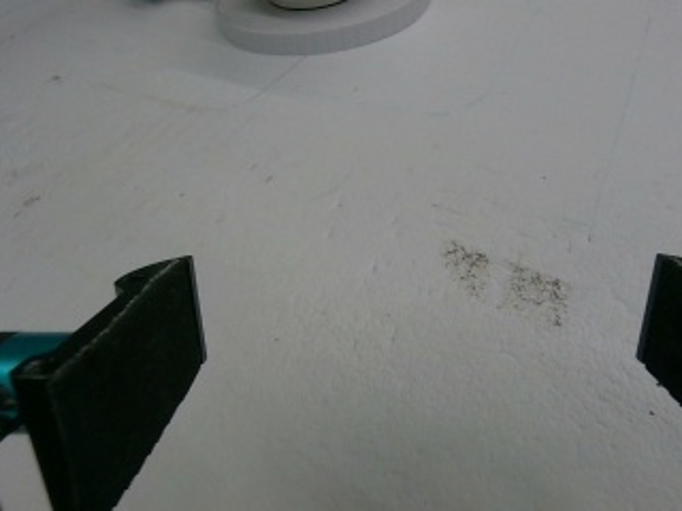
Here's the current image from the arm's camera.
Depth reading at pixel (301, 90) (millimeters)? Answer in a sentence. That's 285mm.
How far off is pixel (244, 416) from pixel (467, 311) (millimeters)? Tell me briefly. approx 86mm
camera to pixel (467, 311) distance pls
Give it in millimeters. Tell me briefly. Looks like 167mm.
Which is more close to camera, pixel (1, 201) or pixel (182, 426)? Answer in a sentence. That's pixel (182, 426).
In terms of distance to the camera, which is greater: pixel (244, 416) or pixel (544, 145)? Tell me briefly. Looks like pixel (544, 145).
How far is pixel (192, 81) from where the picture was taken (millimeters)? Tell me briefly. About 312mm.
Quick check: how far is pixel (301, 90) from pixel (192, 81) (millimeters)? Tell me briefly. Around 80mm.
